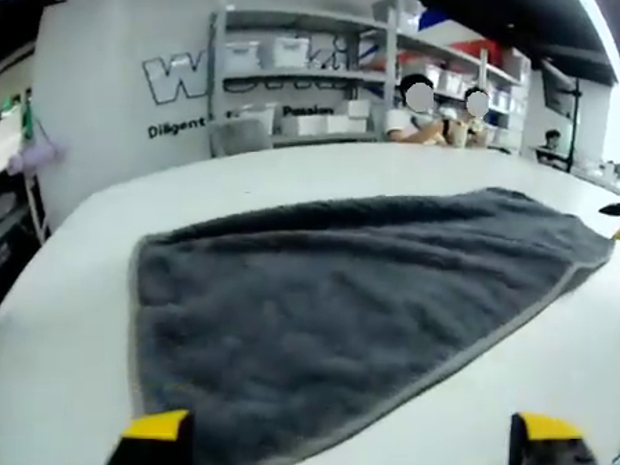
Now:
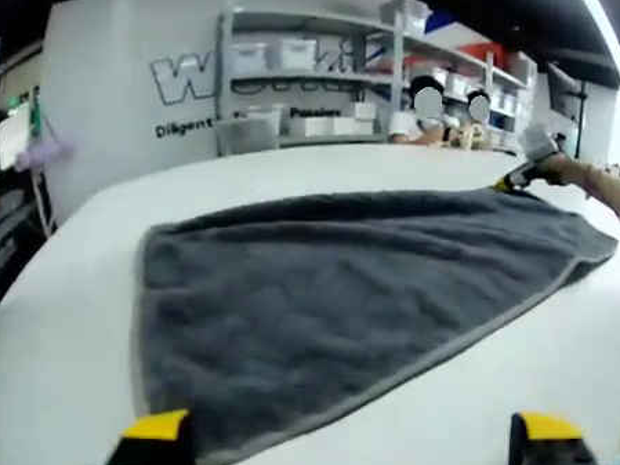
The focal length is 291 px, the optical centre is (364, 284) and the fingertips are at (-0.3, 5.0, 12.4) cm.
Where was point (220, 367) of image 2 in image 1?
[221, 389]
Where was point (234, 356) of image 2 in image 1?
[234, 377]
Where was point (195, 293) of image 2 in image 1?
[190, 310]
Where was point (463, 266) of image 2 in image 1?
[462, 277]
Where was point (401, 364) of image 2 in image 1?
[402, 385]
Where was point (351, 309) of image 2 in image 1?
[350, 326]
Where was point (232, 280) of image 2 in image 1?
[228, 295]
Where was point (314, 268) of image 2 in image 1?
[311, 281]
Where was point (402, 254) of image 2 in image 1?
[400, 265]
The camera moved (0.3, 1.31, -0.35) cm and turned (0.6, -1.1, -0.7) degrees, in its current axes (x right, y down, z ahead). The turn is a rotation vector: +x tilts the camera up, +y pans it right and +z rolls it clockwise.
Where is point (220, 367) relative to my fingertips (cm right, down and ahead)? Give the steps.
In image 1: (221, 389)
Lens distortion: too large to triangulate
Depth ≈ 14.4 cm
Right of the camera ≈ -8.1 cm
Down from the camera ≈ 4.6 cm
Offset = (right, down, depth) - fingertips = (-8.1, 4.6, 14.4) - (-0.3, 5.0, 12.4) = (-7.8, -0.4, 2.0) cm
If I closed now, would that point be between the fingertips? no
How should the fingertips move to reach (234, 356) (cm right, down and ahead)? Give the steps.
In image 1: (234, 377)
Lens distortion: too large to triangulate
Depth ≈ 15.3 cm
Right of the camera ≈ -7.5 cm
Down from the camera ≈ 4.2 cm
Offset = (right, down, depth) - fingertips = (-7.5, 4.2, 15.3) - (-0.3, 5.0, 12.4) = (-7.2, -0.8, 2.9) cm
If I closed now, would that point be between the fingertips? no
